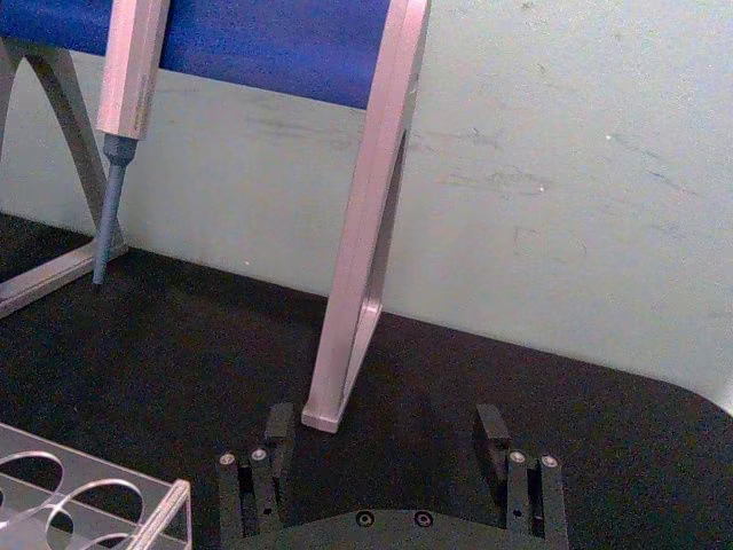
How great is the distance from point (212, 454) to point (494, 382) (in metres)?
0.23

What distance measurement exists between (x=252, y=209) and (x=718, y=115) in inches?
15.87

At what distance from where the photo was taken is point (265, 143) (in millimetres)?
422

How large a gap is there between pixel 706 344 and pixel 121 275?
1.840 feet

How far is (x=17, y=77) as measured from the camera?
1.458 feet

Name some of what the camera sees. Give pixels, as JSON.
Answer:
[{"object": "rack", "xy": [97, 504]}]

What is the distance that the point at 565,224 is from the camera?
39.8 centimetres

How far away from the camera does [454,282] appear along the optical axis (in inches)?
17.38

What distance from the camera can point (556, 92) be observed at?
0.36 meters

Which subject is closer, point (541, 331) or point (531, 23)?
point (531, 23)

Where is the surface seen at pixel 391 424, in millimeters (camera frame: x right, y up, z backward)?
(20, -107, -324)

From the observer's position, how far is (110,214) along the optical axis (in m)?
0.29

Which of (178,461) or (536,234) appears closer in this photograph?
(178,461)

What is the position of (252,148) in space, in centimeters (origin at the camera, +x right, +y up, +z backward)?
(-10.5, 12.0, -42.6)

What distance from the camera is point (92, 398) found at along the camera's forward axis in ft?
0.98

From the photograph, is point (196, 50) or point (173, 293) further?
point (173, 293)

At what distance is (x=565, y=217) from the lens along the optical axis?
395mm

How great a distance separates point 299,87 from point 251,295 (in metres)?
0.23
